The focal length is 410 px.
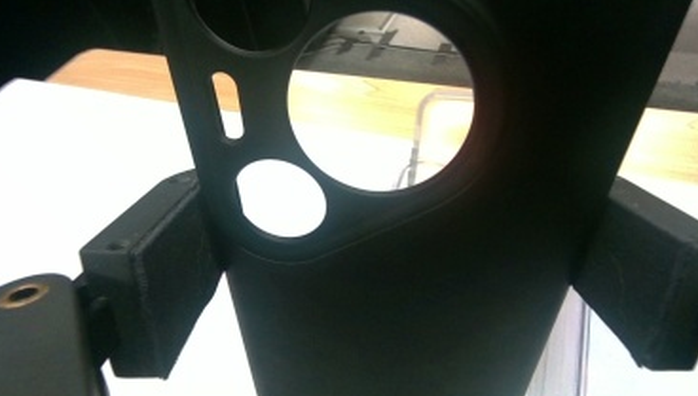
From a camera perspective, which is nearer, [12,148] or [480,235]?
[480,235]

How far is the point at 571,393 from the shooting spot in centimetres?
16.3

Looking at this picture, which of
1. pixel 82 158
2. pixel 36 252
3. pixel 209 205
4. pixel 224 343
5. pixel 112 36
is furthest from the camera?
pixel 112 36

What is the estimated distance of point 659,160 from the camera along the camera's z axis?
0.316 m

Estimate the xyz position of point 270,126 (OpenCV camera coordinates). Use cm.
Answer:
(-1.4, -1.3, 7.4)

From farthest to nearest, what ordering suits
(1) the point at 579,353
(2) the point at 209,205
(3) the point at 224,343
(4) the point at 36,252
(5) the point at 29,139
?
(5) the point at 29,139
(4) the point at 36,252
(3) the point at 224,343
(1) the point at 579,353
(2) the point at 209,205

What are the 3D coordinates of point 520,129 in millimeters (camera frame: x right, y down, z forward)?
(29, -12, 69)

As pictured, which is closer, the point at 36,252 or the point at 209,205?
the point at 209,205

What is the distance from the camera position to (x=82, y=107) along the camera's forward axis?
47.5 cm

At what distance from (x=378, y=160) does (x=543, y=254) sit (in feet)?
0.860

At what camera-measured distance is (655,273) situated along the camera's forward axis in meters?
0.067

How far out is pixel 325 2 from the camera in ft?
0.209

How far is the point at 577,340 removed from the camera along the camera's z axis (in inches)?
6.81

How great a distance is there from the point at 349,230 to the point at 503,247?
30 millimetres

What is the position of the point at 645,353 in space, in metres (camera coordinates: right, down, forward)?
(0.051, 0.027, 0.069)

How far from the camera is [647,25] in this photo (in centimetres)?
6.0

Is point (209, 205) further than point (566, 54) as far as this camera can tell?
Yes

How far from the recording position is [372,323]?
9.0 centimetres

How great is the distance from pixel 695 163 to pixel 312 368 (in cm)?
35.2

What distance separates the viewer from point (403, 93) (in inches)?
16.47

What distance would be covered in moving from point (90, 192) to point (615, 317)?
0.419 metres

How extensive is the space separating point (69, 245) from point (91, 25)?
1229 mm

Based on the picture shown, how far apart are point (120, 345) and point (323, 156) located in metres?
0.291
